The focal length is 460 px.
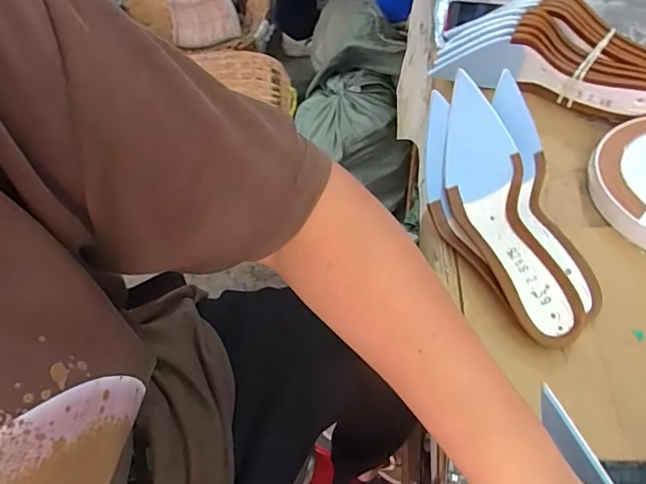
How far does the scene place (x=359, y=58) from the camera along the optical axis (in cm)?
116.5

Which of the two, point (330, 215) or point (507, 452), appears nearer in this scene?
point (507, 452)

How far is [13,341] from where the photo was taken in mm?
201

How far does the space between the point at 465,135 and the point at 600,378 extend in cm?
24.4

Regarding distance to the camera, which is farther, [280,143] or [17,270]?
[280,143]

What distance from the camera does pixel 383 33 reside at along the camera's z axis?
3.527 ft

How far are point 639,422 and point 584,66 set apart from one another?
14.40 inches

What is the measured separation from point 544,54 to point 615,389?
0.37 m

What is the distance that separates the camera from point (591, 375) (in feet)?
1.14

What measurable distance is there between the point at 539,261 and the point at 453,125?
0.15 m

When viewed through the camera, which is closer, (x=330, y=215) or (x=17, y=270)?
(x=17, y=270)

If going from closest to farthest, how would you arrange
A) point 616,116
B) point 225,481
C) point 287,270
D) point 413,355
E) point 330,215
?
point 413,355, point 330,215, point 287,270, point 225,481, point 616,116

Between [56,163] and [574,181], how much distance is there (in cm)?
46.0

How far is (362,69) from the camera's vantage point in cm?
117.6

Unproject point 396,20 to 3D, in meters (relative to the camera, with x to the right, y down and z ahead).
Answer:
(0.176, -0.515, 1.090)

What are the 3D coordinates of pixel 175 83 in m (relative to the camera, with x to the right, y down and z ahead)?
(-0.070, -0.076, 0.235)

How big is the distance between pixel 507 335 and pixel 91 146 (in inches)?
12.95

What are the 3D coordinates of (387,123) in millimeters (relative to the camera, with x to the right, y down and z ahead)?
(162, -286, 1121)

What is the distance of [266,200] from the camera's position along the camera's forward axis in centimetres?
26.5

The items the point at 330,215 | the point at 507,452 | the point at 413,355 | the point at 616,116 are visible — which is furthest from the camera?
the point at 616,116

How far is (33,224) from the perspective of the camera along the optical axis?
20.5 cm

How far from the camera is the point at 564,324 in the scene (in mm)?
347

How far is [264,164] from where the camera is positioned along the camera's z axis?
26.1cm
